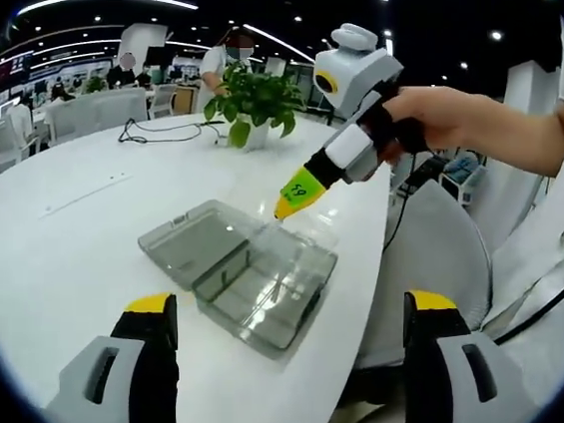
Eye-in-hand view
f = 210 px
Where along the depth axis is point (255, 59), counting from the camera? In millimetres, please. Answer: approximately 4732 mm
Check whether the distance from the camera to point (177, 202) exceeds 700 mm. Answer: nope
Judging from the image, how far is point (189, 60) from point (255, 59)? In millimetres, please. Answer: approximately 1863 mm
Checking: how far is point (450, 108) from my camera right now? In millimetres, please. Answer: approximately 120 mm
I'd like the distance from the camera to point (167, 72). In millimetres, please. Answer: approximately 2670 mm
